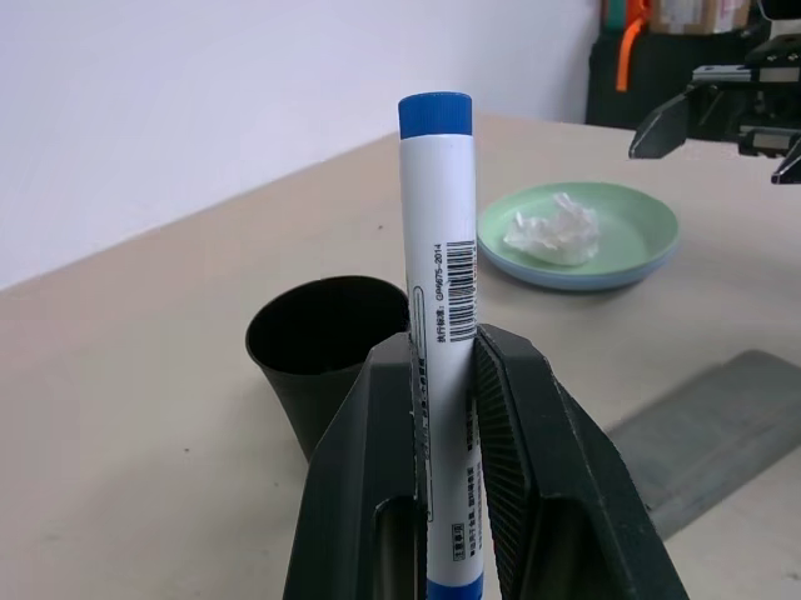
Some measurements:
Question: Let me know the depth of the blue cap at <434, 113>.
A: 8.4 cm
B: 4.2 cm
Answer: A

Question: Length of the blue cap at <434, 113> (longest side) (centimeters)?
Answer: 1.3 cm

